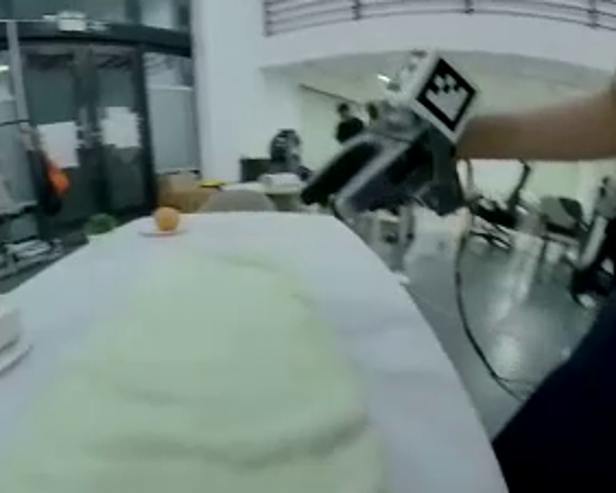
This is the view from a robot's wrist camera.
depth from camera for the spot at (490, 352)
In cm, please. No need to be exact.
roughly 188cm
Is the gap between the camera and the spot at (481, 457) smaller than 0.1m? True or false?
false
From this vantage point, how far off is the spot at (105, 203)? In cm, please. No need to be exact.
roughly 364cm
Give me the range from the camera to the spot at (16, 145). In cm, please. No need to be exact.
roughly 260cm
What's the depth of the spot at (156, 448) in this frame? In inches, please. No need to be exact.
roughly 7in
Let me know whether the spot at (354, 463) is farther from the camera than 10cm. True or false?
true
